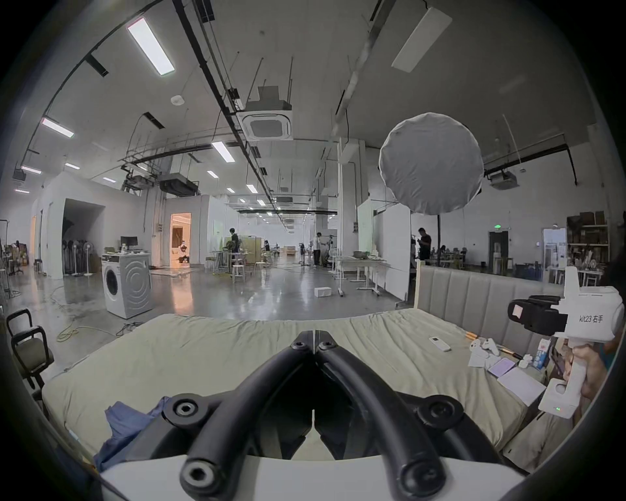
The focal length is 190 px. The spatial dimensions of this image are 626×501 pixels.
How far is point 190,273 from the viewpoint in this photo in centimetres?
550.7

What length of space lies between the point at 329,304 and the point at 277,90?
5.499 meters

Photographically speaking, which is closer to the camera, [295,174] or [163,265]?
[163,265]

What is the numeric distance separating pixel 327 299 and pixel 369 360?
8.943 ft

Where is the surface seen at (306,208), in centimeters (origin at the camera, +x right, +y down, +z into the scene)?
(-30.9, -195.9, 837.5)

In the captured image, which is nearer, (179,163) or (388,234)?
(388,234)

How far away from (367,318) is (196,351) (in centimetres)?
105.9

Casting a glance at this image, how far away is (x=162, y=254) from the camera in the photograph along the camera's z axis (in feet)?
19.744

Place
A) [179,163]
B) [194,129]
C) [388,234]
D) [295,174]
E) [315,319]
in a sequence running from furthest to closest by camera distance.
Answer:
[295,174], [179,163], [194,129], [388,234], [315,319]

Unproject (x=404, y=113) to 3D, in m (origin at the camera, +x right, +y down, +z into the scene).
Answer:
(2.711, -4.118, 4.088)

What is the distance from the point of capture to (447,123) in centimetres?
82.4

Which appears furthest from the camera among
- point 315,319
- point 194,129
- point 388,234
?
point 194,129

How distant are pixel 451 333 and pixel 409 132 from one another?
1325 mm

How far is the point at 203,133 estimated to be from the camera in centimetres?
502.0

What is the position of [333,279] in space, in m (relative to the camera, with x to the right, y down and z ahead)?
(0.585, 0.832, 5.364)

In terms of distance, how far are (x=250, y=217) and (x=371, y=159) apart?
5.604 m

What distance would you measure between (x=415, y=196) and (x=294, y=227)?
6.828m

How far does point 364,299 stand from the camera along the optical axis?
3333mm

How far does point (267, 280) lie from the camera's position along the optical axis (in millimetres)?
5186

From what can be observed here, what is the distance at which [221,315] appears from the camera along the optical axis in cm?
242.1

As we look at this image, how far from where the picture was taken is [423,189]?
4.113 ft

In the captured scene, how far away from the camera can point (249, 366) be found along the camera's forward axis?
63.3cm

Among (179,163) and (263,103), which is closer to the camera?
(263,103)
